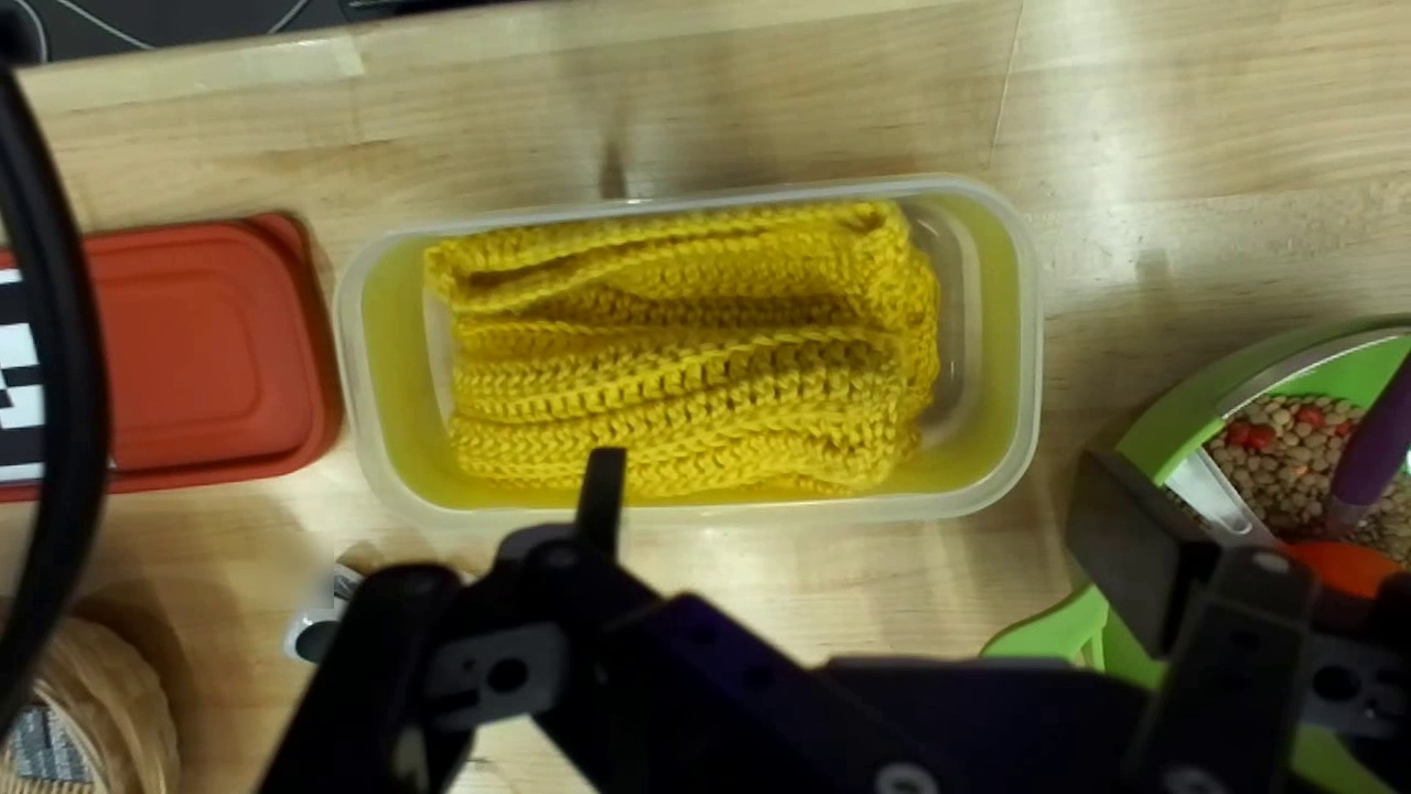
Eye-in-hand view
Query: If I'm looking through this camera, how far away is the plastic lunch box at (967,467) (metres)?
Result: Approximately 0.298m
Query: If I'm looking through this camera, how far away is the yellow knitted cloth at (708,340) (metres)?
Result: Approximately 0.266m
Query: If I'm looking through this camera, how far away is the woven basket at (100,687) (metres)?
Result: Approximately 0.336m
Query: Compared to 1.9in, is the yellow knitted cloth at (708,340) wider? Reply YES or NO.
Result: YES
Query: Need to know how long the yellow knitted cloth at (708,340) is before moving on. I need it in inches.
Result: Approximately 7.2in
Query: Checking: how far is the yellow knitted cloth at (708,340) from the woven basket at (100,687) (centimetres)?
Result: Approximately 29.7cm
